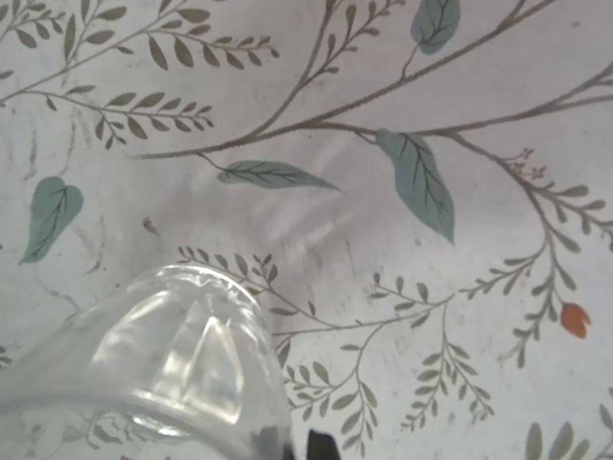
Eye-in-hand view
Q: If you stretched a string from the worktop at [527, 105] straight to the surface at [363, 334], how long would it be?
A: 3.4 inches
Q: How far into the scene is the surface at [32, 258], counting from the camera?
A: 6.3 inches
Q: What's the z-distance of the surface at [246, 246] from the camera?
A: 6.0 inches
